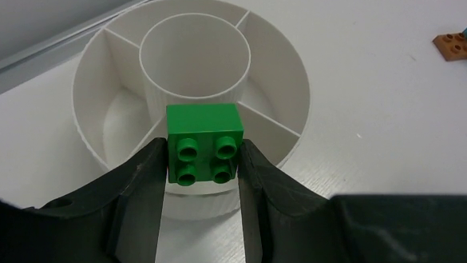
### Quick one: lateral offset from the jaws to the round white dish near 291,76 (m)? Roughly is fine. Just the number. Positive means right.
0.06

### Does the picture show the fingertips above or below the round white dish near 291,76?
Below

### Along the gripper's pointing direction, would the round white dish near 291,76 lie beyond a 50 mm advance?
Yep

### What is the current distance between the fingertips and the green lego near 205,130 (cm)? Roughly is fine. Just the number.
2

